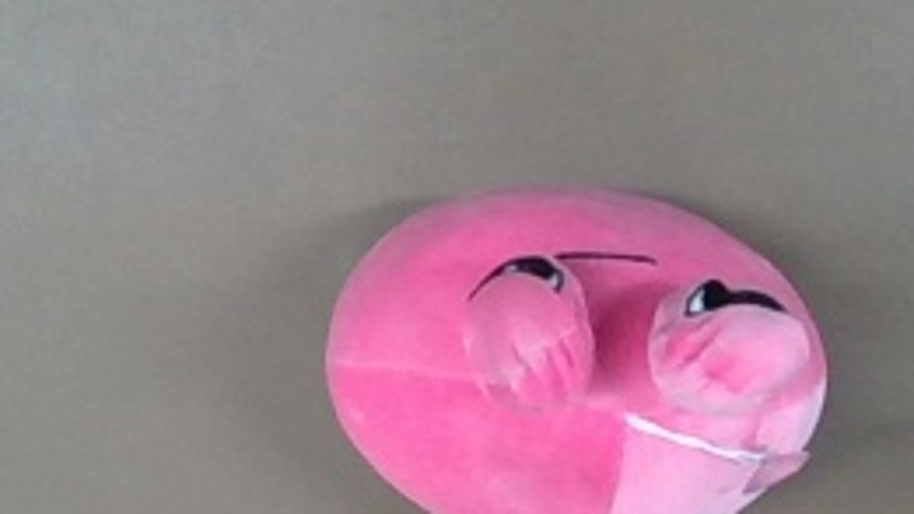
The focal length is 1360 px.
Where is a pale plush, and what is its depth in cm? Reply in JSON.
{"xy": [579, 372], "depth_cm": 42.1}
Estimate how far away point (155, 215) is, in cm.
59.2
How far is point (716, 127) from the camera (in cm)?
58.5
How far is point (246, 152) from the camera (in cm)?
58.8
